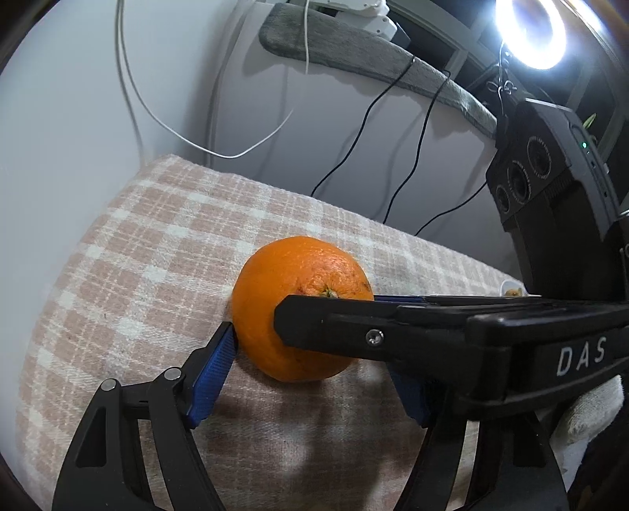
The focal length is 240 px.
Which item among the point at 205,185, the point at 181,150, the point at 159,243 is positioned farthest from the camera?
the point at 181,150

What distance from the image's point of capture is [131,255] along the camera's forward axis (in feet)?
0.41

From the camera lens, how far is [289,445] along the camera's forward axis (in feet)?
0.32

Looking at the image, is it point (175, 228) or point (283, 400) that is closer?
point (283, 400)

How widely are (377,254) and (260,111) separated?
0.28 metres

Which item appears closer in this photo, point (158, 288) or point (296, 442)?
point (296, 442)

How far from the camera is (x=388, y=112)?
0.31 meters

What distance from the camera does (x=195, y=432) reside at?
85mm

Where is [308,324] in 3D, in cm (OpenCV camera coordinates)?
(-0.1, 2.1, 8.0)

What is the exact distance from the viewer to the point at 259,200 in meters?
0.20

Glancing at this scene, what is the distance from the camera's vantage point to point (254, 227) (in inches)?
7.04

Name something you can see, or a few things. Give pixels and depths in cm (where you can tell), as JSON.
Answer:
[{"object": "bright ring light", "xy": [530, 28]}, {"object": "orange", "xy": [267, 283], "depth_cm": 9.9}]

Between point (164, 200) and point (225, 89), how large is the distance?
0.24 m

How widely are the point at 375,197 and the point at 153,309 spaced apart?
1.346 ft

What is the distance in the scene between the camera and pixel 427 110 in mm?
292

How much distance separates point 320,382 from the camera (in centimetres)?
12.5

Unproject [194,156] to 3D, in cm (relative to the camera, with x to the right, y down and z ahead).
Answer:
(-18.1, -16.4, 32.3)

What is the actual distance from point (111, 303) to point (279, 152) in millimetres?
340
